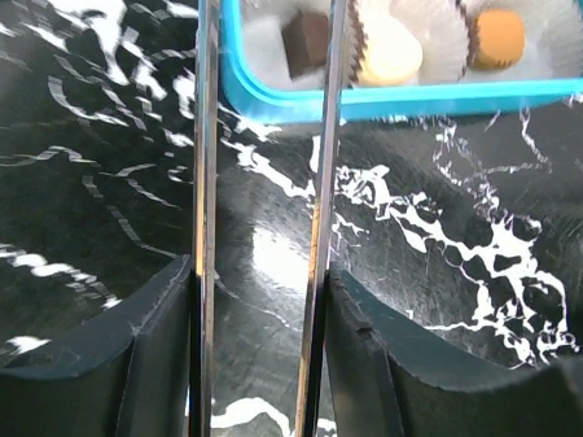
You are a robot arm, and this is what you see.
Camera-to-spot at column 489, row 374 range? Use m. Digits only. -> 0.072
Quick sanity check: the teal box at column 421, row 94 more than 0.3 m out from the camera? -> No.
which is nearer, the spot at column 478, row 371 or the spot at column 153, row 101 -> spot at column 478, row 371
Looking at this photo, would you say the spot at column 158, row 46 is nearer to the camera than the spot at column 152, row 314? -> No.
